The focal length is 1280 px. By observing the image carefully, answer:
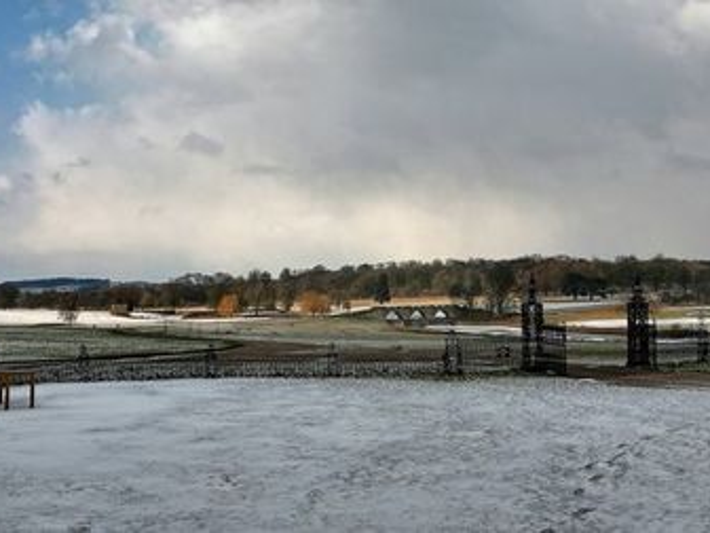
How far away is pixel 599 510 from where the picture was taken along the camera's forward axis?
16.3m

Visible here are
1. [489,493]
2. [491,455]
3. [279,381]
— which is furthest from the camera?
[279,381]

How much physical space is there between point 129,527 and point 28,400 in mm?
18526

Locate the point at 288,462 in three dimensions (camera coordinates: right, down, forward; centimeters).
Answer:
(-101, 312, 2110)

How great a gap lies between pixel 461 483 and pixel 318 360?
42.9m

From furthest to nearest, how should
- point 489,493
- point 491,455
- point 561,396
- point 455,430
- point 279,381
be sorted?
point 279,381, point 561,396, point 455,430, point 491,455, point 489,493

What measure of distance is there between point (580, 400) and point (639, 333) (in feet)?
73.0

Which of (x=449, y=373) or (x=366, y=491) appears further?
(x=449, y=373)

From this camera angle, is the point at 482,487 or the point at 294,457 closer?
the point at 482,487

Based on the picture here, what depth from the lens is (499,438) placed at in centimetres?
2360

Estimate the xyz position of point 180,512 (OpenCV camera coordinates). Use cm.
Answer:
(-214, 313, 1705)

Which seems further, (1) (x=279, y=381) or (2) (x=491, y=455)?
(1) (x=279, y=381)

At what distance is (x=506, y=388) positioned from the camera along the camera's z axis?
37525 millimetres

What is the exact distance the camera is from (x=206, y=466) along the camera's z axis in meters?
20.9

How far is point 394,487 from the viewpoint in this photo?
18532mm

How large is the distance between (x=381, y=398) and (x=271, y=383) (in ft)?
25.5

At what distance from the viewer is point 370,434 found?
24.8 meters

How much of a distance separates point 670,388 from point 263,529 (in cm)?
2441

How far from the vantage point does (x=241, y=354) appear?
253 ft

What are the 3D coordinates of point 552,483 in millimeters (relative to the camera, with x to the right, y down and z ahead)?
(2834, 3147, 18389)

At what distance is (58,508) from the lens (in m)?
17.3

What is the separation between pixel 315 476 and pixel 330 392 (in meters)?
16.7

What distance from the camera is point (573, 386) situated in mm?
38779
